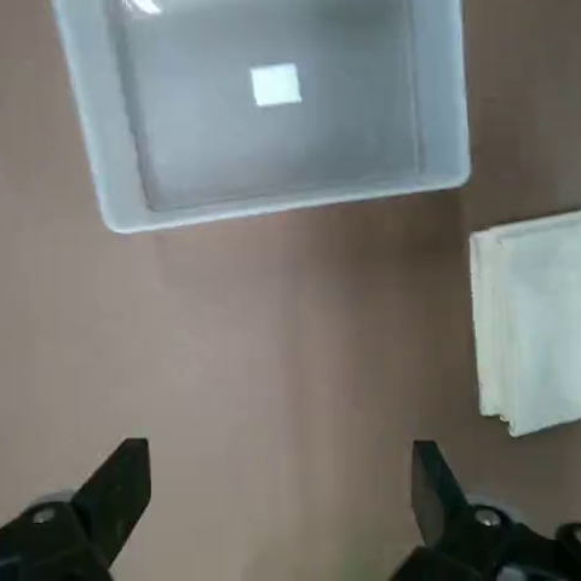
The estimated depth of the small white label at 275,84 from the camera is 47.5 centimeters.
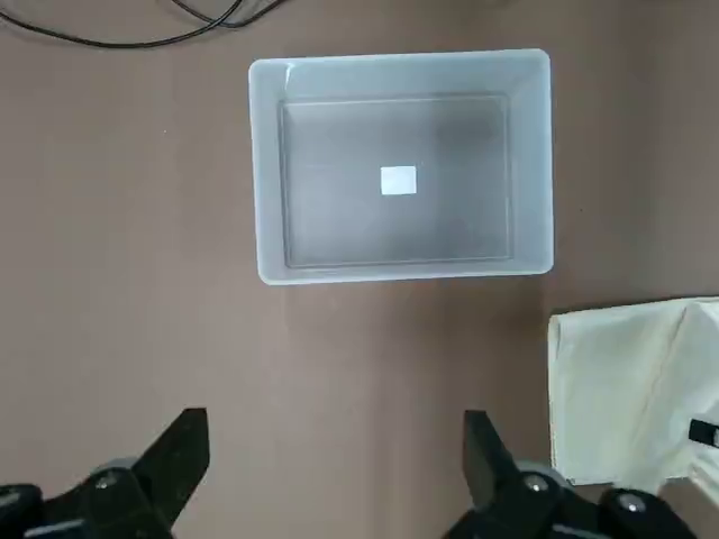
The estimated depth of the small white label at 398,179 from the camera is 56.6 centimeters.
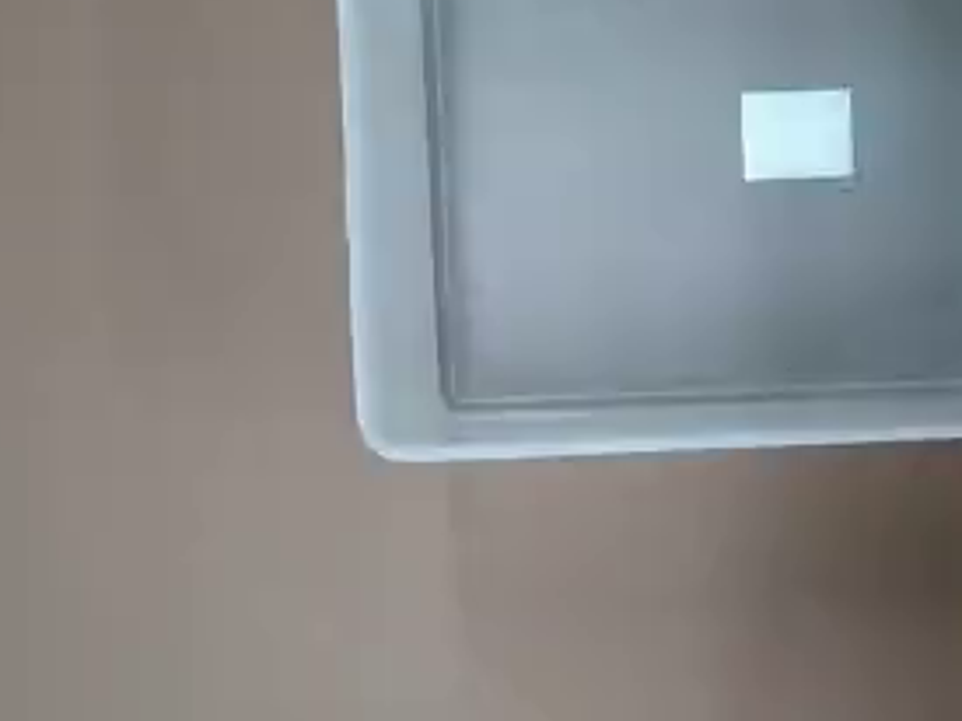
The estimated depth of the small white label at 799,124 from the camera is 56.3 centimeters.
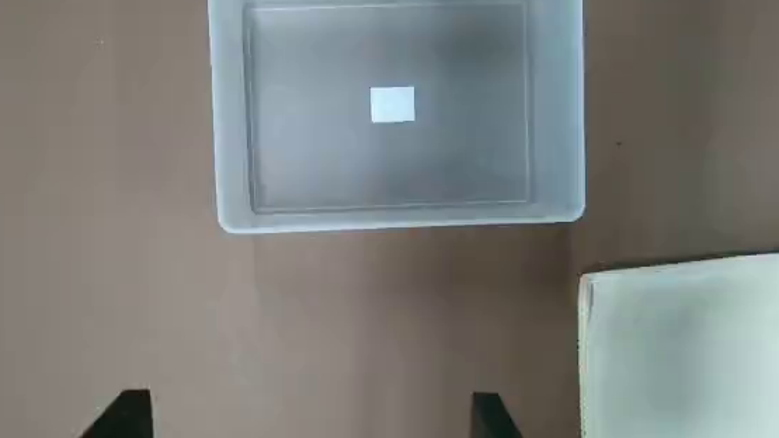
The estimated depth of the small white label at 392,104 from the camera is 56.8 centimeters.
